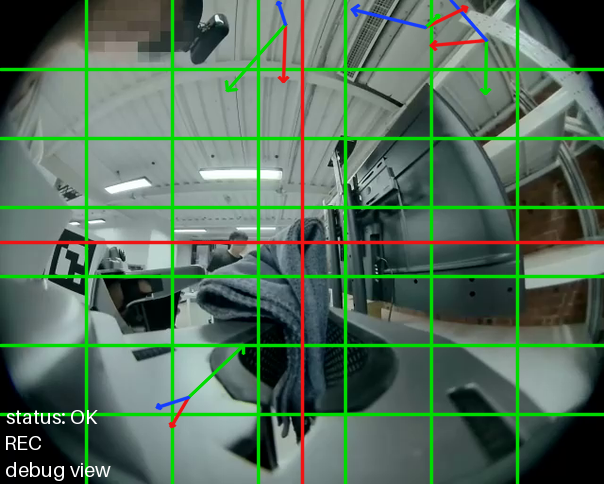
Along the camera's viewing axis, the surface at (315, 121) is 4.8 ft out.
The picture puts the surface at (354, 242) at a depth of 1.7 ft.
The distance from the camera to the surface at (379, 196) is 1.4 ft.
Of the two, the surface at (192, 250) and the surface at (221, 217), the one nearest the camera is the surface at (221, 217).
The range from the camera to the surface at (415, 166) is 1.1 ft.
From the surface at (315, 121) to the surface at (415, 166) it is 5.5 ft.
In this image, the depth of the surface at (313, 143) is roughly 6.0 ft.
